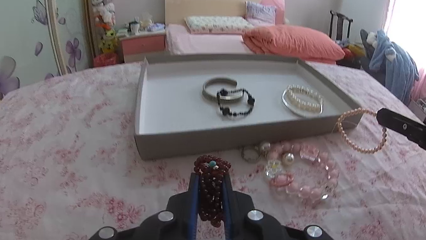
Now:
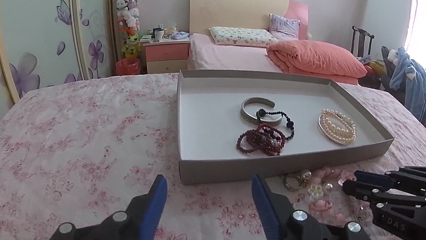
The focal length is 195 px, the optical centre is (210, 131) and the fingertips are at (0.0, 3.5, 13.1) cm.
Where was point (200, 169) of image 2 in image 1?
[155, 143]
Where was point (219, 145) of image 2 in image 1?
[178, 122]
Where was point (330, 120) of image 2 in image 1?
[295, 95]
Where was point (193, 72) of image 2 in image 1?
[158, 58]
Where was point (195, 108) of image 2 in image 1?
[159, 91]
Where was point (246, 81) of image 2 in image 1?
[210, 63]
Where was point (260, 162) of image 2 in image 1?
[215, 133]
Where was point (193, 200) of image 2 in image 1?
[152, 174]
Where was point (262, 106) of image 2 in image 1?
[225, 85]
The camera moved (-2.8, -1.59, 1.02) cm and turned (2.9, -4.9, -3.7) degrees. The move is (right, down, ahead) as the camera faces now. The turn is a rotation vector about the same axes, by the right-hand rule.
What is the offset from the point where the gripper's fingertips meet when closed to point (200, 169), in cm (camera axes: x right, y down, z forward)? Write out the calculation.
Same point in image 1: (155, 143)
Lens distortion: small
With the camera's turn undone = (155, 143) rotated by (-2.9, 4.9, 3.7) degrees = (171, 150)
Disparity in x = 171 - 200 = -29 px
Pixels from centre = 171 - 210 = -39 px
Depth = (focal length * move right - pixels from centre * move ahead) / disparity = (195 * (-2.8) - (-39) * 1.02) / (-29) = (-546 - (-39.78)) / (-29) = -506.22 / (-29) = 17.5 cm
Right of the camera = (x - centre x) * depth / focal length = (200 - 210) * 17.5 / 195 = -0.9 cm
Down from the camera = (y - centre y) * depth / focal length = (169 - 131) * 17.5 / 195 = 3.4 cm
Offset = (right, down, depth) - fingertips = (-0.9, 3.4, 17.5) - (0.0, 3.5, 13.1) = (-0.9, -0.1, 4.4) cm
Would the fingertips close on that exact spot? no
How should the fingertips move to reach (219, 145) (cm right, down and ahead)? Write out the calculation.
Same point in image 1: (178, 122)
Lens distortion: small
With the camera's turn undone = (178, 122) rotated by (-2.9, 4.9, 3.7) degrees = (195, 130)
Disparity in x = 195 - 219 = -24 px
Pixels from centre = 195 - 210 = -15 px
Depth = (focal length * move right - pixels from centre * move ahead) / disparity = (195 * (-2.8) - (-15) * 1.02) / (-24) = (-546 - (-15.3)) / (-24) = -530.7 / (-24) = 22.1 cm
Right of the camera = (x - centre x) * depth / focal length = (219 - 210) * 22.1 / 195 = 1.0 cm
Down from the camera = (y - centre y) * depth / focal length = (145 - 131) * 22.1 / 195 = 1.6 cm
Offset = (right, down, depth) - fingertips = (1.0, 1.6, 22.1) - (0.0, 3.5, 13.1) = (1.0, -1.9, 9.0) cm
Would the fingertips close on that exact spot? no
